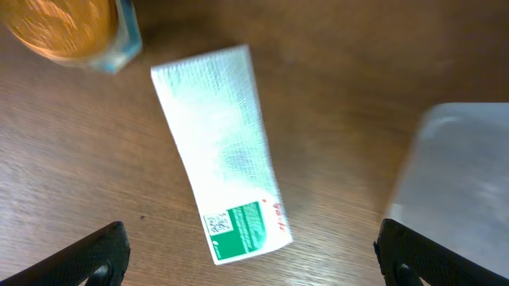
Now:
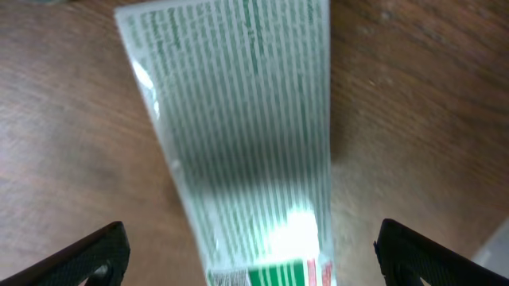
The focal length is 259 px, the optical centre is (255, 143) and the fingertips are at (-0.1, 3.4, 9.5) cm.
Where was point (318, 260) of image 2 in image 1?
[270, 200]
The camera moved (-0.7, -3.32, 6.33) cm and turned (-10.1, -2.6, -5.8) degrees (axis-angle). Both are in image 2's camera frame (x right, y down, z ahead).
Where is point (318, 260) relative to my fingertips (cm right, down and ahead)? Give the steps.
Match in image 1: (270, 200)
Lens distortion: small
With the camera's turn undone = (270, 200) rotated by (10.1, 2.6, 5.8) degrees = (278, 155)
Shift in y = 155 - 260 = -105 px
Pixels from centre = 155 - 143 = 12 px
Depth = (focal length · move down - pixels from centre · move ahead) / shift = (259 · (-3.32) - 12 · 6.33) / (-105) = (-859.88 - 75.96) / (-105) = -935.84 / (-105) = 8.9 cm
Right of the camera = (x - centre x) · depth / focal length = (318 - 255) · 8.9 / 259 = 2.2 cm
Down from the camera = (y - centre y) · depth / focal length = (260 - 143) · 8.9 / 259 = 4.0 cm
Offset = (right, down, depth) - fingertips = (2.2, 4.0, 8.9) - (-0.1, 3.4, 9.5) = (2.3, 0.6, -0.6) cm
If I closed now, would that point be between the fingertips? maybe
